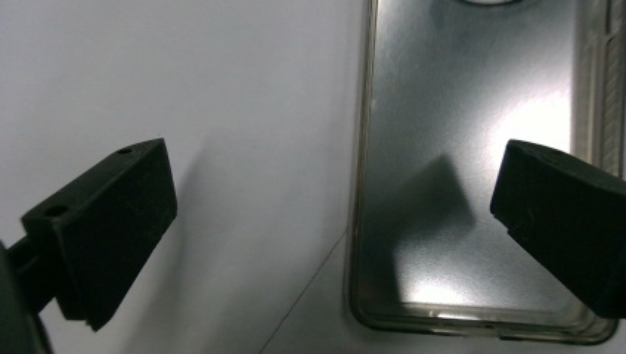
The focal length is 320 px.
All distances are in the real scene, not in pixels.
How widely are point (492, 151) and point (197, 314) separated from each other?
0.109 metres

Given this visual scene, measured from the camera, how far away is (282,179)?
0.341 feet

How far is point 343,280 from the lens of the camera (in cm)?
10.2

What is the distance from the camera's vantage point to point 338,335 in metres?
0.101

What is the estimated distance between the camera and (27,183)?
0.338 feet

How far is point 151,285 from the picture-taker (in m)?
0.102

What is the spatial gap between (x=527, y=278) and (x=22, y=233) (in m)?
0.163

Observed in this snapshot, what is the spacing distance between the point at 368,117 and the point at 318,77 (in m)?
0.021

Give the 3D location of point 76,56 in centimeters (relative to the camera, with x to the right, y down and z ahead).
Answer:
(-7.9, -4.0, 10.5)

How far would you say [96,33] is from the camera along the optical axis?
4.17 inches

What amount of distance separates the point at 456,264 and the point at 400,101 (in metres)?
0.056

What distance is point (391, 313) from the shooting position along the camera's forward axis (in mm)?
101

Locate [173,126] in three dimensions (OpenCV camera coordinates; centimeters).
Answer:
(-4.6, -1.7, 10.5)

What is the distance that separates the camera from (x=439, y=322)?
101mm
